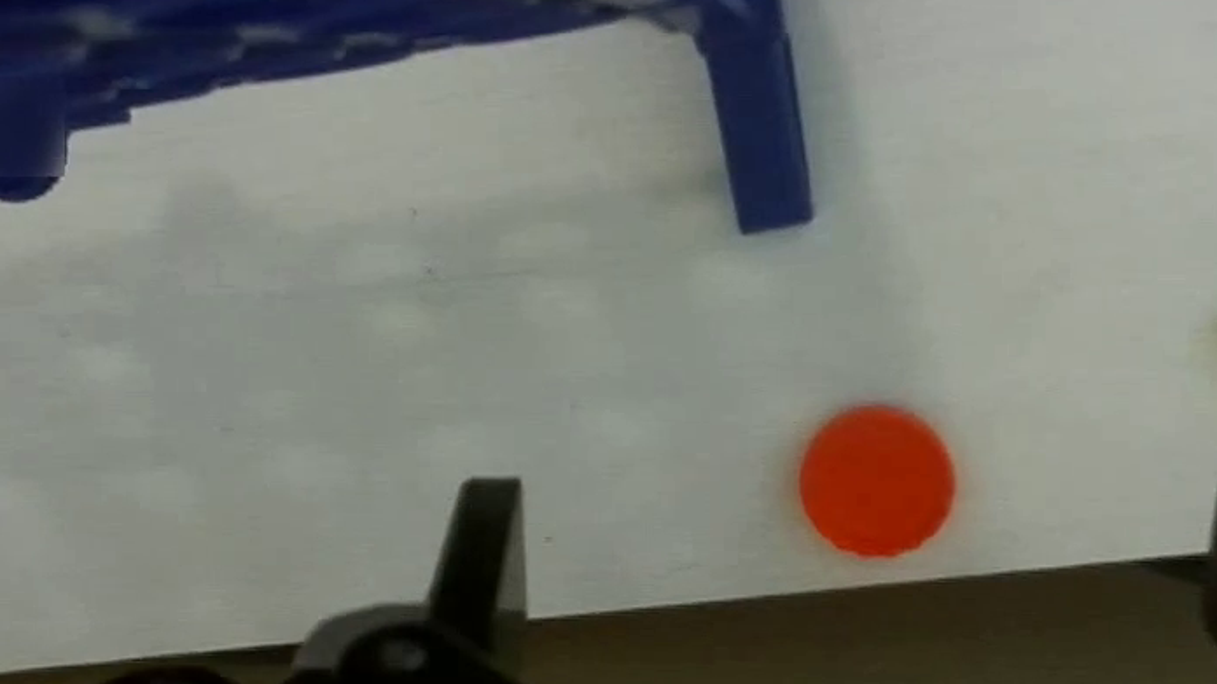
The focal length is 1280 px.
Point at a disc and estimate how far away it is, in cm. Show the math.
Location: (880, 481)
Edge pixels: (796, 486), (953, 476)
Size in pixels = √((953 − 796)² + (486 − 476)²) = 157 px
Real size ≈ 3.2 cm
Depth = focal length × real size / size in pixels = 1280 × 3.2 / 157 = 26.1 cm
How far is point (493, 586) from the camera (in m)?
0.130
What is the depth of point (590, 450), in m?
0.281
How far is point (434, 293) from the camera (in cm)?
27.7
